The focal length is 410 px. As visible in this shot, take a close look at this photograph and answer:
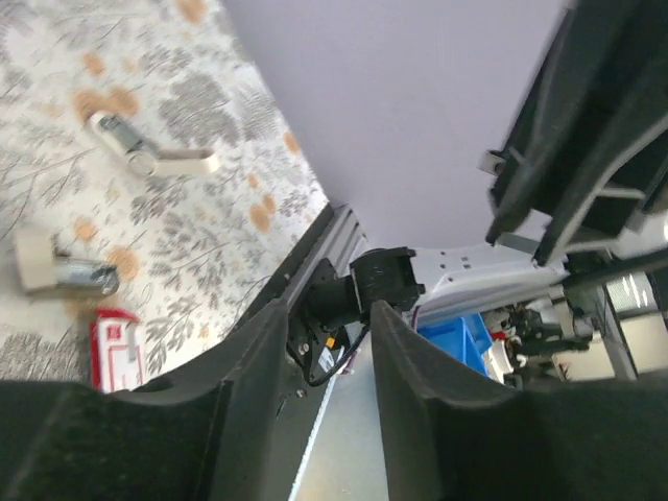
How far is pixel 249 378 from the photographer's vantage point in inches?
3.37

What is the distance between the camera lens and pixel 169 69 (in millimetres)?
470

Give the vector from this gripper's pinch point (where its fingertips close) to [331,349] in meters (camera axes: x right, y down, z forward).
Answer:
(-0.003, 0.112, 0.422)

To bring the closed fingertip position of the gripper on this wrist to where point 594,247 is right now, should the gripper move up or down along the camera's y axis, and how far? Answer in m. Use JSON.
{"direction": "up", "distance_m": 0.022}

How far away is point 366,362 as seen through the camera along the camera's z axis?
651 mm

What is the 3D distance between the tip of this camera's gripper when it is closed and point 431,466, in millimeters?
91

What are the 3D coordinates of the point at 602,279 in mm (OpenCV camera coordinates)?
(326, 28, 492)

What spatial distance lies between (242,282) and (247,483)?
0.38m

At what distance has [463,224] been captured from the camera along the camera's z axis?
80.7 cm

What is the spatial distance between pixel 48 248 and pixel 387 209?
651mm

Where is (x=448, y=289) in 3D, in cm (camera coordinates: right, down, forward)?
(13.5, 4.1, 49.1)

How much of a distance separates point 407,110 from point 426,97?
38mm

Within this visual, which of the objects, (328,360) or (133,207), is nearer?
(133,207)

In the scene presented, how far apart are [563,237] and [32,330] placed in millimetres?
301

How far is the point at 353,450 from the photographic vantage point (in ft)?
1.74

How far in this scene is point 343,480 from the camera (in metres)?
0.49

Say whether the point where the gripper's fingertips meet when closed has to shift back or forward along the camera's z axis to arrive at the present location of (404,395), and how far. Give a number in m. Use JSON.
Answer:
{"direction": "back", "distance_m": 0.074}

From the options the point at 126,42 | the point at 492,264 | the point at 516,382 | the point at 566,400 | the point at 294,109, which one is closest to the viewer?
the point at 566,400

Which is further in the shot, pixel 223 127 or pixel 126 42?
pixel 223 127

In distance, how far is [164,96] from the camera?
44.6 centimetres

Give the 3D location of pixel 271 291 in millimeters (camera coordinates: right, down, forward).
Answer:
(-80, 44, 501)

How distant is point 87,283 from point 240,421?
0.836 ft

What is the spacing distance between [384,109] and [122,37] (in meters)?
0.44

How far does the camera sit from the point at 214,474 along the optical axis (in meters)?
0.07

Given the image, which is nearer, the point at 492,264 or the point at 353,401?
the point at 492,264

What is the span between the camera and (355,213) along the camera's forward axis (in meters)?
0.84

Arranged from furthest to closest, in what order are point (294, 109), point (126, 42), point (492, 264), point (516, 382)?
point (516, 382) → point (294, 109) → point (492, 264) → point (126, 42)
